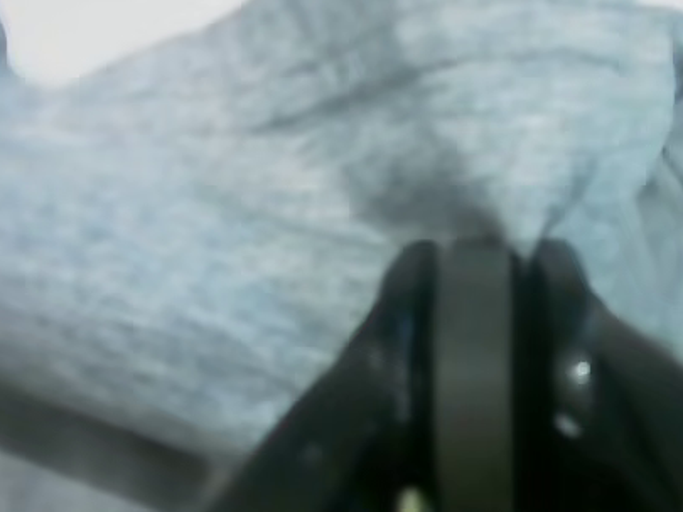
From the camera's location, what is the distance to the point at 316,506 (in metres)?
0.077

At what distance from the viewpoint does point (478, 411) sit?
9.2cm

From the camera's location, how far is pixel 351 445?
0.278ft

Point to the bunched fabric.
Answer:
(363, 177)

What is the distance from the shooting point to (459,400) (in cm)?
9.2

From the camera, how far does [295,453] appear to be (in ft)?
0.278
